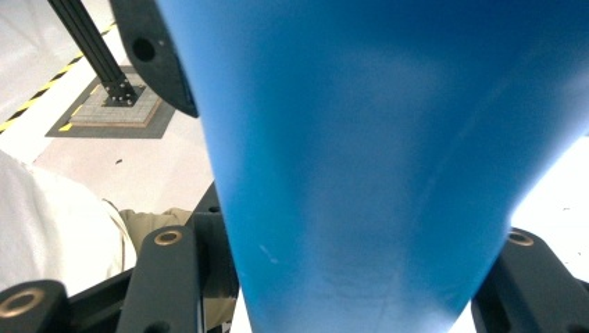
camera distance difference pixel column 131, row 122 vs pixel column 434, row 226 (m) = 1.54
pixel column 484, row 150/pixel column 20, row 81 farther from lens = pixel column 20, row 81
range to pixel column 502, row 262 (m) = 0.07
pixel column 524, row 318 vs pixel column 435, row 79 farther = pixel column 524, row 318
